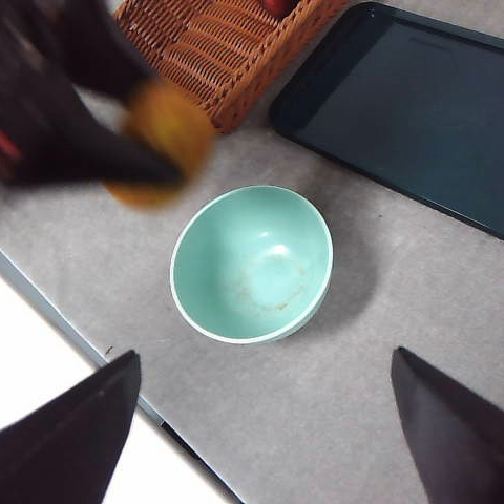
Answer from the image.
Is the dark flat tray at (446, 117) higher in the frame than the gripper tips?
yes
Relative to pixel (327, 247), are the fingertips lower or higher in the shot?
lower
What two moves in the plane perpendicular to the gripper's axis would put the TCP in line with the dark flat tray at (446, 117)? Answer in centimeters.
14.8 centimeters right, then 3.3 centimeters up
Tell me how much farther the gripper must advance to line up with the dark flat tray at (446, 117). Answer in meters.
0.299 meters
